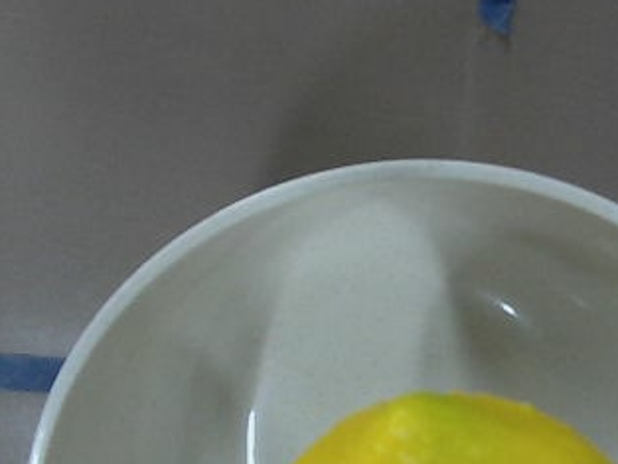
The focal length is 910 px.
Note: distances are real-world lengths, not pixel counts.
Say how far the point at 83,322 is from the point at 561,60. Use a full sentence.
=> The segment joining the point at 83,322 and the point at 561,60 has a length of 13.6 cm.
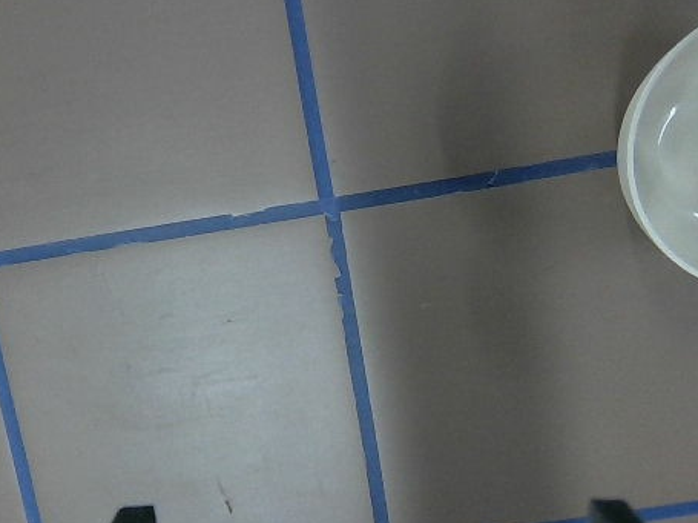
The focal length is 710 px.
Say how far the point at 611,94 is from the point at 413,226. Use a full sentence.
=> The segment joining the point at 611,94 and the point at 413,226 has a length of 14.5 cm.
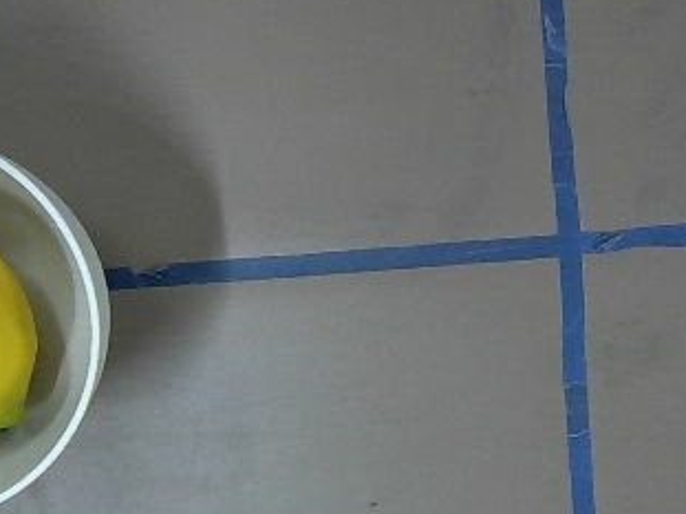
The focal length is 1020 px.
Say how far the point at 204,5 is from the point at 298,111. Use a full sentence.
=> The segment joining the point at 204,5 and the point at 298,111 has a length of 5.9 cm.
